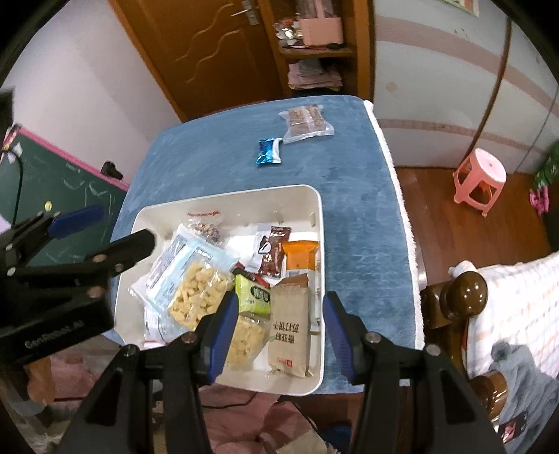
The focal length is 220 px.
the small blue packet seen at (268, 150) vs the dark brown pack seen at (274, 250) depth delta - 85 millimetres
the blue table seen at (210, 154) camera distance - 464 millimetres
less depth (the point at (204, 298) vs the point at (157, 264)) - the point at (204, 298)
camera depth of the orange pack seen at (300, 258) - 295 millimetres
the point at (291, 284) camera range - 260 millimetres
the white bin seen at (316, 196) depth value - 256 millimetres
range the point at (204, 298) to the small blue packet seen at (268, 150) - 305 millimetres
